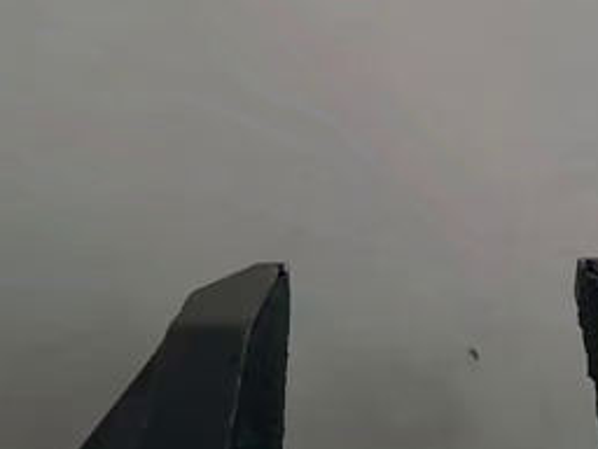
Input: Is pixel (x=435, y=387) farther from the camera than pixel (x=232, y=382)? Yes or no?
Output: yes
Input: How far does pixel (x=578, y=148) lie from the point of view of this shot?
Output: 18.6 cm
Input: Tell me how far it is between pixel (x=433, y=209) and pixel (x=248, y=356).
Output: 9.2 cm
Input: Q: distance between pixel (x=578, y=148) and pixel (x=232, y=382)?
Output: 13.1 cm
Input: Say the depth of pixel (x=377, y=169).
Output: 16.9 cm
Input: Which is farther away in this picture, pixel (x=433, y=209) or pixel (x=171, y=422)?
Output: pixel (x=433, y=209)
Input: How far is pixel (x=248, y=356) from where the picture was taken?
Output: 7.8 cm
